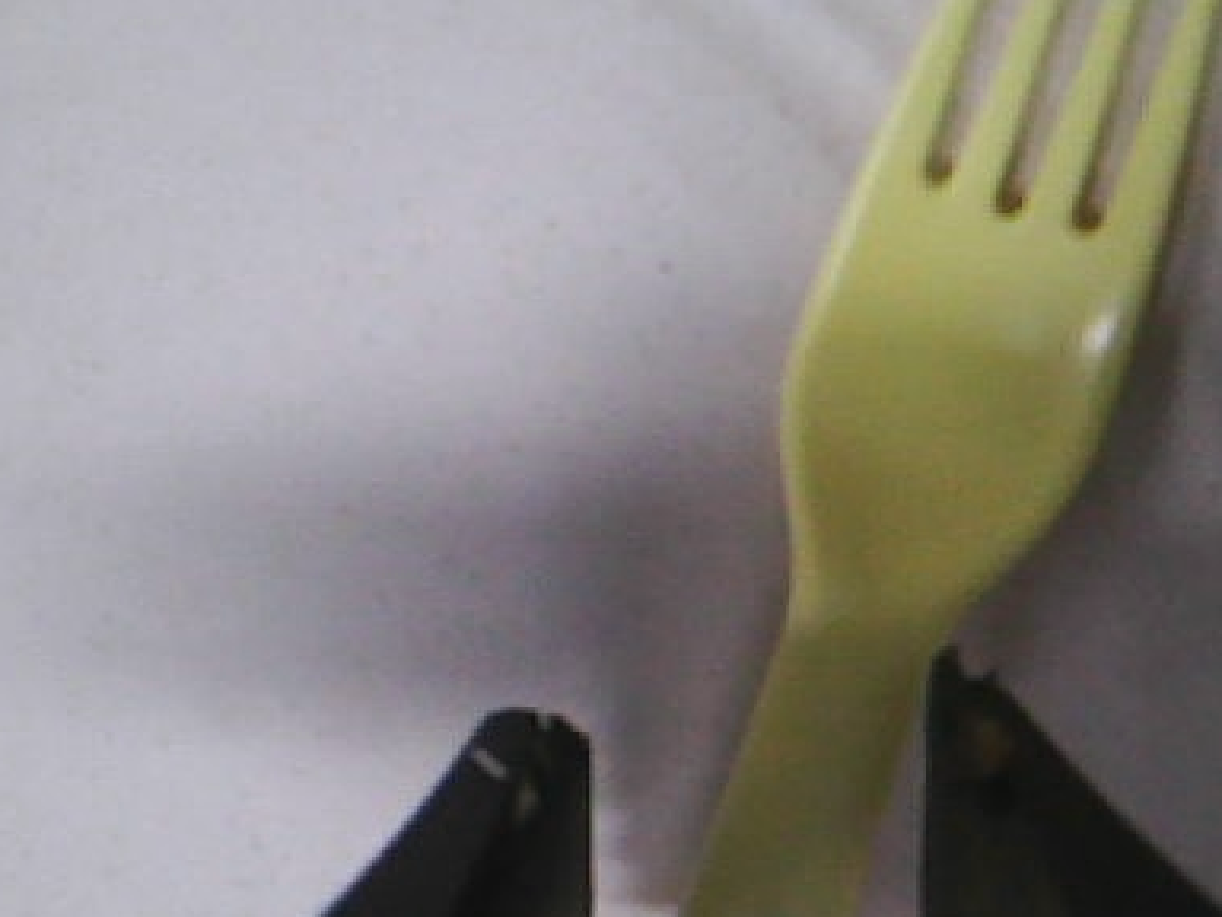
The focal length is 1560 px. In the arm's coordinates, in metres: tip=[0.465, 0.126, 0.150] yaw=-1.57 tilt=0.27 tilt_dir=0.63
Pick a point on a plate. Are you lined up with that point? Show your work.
Plate: pixel (335, 78)
Where the gripper would land: (786, 744)
Error right in the picture ≈ -0.039 m
Error up in the picture ≈ 0.056 m
Picture right, in the arm's axes = (cos(yaw), sin(yaw)) = (cos(-1.57), sin(-1.57)) = (0.001, -1.000)
Picture up, in the arm's axes = (-sin(yaw), cos(yaw)) = (1.000, 0.001)
Move = error right · picture right + error up · picture up = -0.039 · (0.001, -1.000) + 0.056 · (1.000, 0.001) = (0.056, 0.039) m
Goal = tip + move = (0.465, 0.126) + (0.056, 0.039) = (0.521, 0.165) m
Distance to move = √(0.056² + 0.039²) = 0.068 m
Lined up (within 0.02 m)? 0.068 ≥ 0.02, so no
